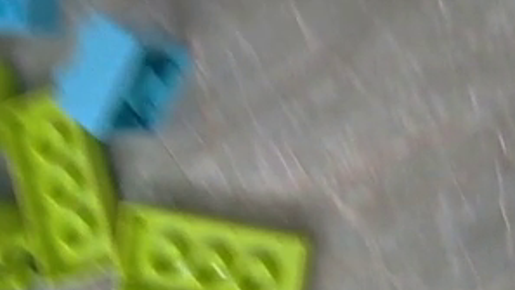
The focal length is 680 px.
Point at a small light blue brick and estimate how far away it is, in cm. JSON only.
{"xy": [122, 82], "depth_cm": 20.2}
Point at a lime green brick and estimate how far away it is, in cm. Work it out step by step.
Position in the image: (59, 165)
Endpoints: (39, 92), (88, 274)
Apparent size = √((88 - 39)² + (274 - 92)²) = 188 px
Real size ≈ 6.6 cm
Distance from the camera = focal length × real size / apparent size = 680 × 6.6 / 188 = 23.9 cm
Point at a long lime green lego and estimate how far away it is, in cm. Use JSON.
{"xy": [233, 276], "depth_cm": 21.9}
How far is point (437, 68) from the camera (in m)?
0.20
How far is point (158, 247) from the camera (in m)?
0.23
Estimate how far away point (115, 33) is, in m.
0.20
